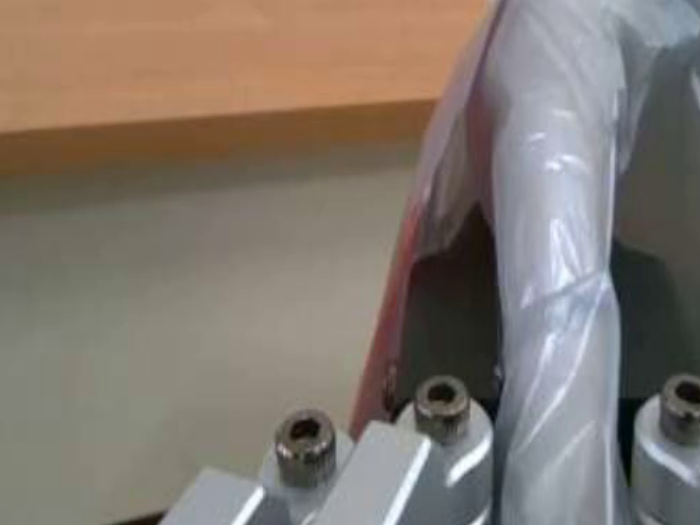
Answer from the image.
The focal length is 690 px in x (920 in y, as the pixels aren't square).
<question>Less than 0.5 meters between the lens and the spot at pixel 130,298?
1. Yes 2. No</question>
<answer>1. Yes</answer>
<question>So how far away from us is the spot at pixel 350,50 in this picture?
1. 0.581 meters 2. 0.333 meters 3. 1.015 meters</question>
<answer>2. 0.333 meters</answer>
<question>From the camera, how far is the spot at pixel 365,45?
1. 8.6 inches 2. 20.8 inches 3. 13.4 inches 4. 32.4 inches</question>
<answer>3. 13.4 inches</answer>
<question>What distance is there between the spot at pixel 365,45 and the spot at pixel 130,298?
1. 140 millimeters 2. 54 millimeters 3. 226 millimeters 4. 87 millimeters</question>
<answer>1. 140 millimeters</answer>
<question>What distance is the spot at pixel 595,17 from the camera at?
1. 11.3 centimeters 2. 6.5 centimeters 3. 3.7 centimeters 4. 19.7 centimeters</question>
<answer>1. 11.3 centimeters</answer>
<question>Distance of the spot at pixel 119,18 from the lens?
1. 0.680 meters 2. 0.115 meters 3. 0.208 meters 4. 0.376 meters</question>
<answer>4. 0.376 meters</answer>
